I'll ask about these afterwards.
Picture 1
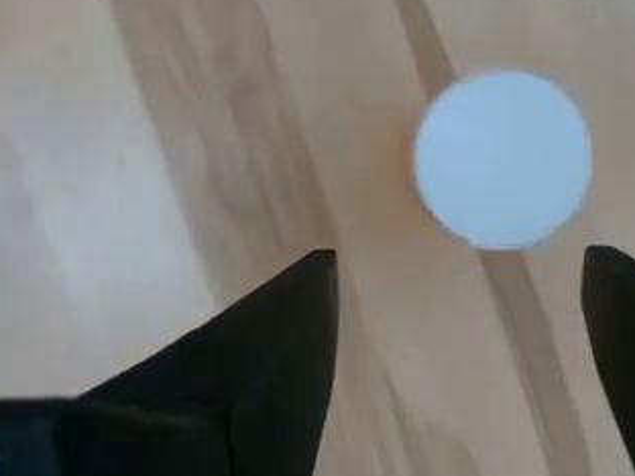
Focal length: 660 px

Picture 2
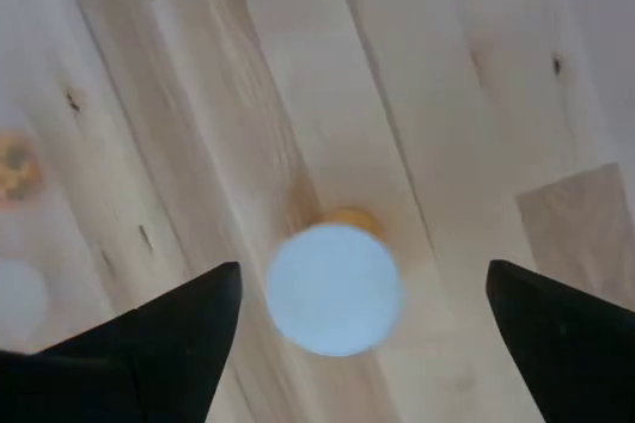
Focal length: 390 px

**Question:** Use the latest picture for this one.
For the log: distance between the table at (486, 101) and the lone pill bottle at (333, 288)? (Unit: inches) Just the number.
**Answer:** 4

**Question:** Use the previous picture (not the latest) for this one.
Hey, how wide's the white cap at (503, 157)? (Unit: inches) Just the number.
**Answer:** 2

